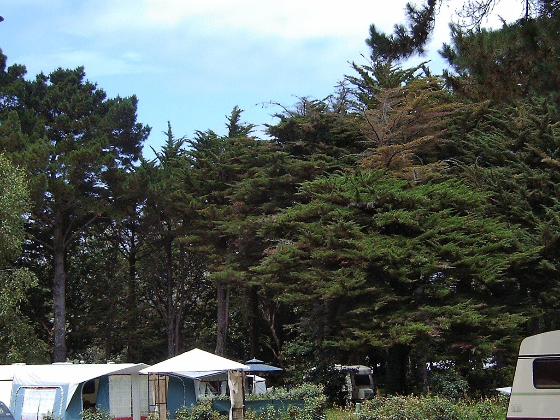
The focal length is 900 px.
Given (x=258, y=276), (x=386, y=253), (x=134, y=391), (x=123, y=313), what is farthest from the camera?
(x=123, y=313)

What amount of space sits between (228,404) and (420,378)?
468 inches

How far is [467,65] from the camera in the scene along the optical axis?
11.4 metres

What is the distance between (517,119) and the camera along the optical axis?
3618 cm

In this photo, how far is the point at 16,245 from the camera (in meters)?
39.0

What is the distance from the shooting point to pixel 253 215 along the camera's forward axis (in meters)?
39.7

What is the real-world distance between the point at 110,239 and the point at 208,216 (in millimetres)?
10129

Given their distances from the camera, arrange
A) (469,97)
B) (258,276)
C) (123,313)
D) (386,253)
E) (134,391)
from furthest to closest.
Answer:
(123,313) → (258,276) → (386,253) → (134,391) → (469,97)

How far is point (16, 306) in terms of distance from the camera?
3968 centimetres

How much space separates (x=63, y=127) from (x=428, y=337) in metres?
24.5

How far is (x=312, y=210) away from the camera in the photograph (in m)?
33.4

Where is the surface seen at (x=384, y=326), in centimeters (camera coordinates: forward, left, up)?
(3127, -366, -407)

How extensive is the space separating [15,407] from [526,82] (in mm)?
18796

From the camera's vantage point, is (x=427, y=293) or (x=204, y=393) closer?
(x=204, y=393)

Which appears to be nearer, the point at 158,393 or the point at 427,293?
the point at 158,393

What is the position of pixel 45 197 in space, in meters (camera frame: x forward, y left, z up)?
(43.59, 11.30, 0.61)

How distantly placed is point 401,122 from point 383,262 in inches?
284

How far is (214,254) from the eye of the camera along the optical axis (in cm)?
4181

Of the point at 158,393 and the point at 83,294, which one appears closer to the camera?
the point at 158,393

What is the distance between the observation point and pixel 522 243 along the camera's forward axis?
109 ft

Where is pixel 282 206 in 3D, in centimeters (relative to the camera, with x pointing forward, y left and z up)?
(3928, -10, 13)

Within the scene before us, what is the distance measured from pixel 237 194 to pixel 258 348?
31.3 ft

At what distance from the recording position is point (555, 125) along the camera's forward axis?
34.5m
